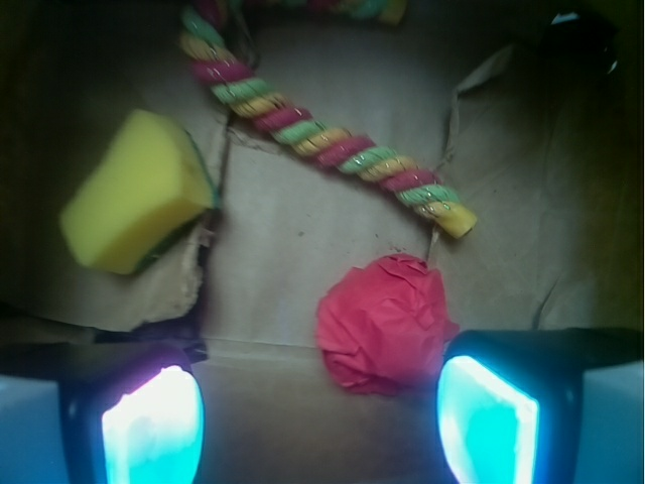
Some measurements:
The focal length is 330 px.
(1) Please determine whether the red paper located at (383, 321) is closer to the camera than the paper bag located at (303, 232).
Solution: Yes
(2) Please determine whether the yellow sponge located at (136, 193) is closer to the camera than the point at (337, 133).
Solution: Yes
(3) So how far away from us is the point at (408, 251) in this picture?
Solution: Close to 162 millimeters.
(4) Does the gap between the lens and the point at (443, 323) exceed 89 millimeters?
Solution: Yes
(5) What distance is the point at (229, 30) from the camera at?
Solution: Close to 142 millimeters.
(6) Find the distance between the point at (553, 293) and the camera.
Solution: Looks like 154 millimeters.
